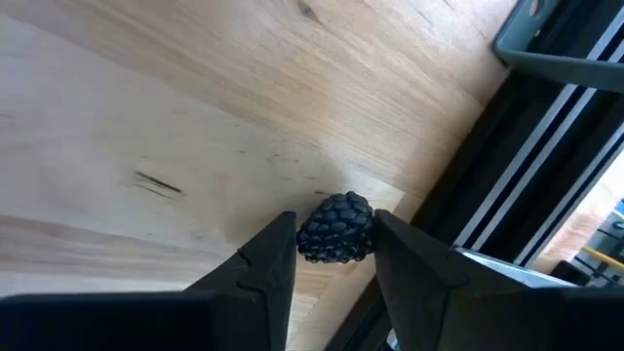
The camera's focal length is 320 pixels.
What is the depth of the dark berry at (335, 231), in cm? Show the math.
Real size ≈ 2.2 cm
Edges: (335, 194), (335, 262)
Size in the image = 262 − 194 = 68 px
Depth = focal length × real size ÷ size in the image = 320 × 2.2 ÷ 68 = 10.4 cm
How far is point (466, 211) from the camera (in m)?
0.122
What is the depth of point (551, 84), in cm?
11.2
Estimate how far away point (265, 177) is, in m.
0.097
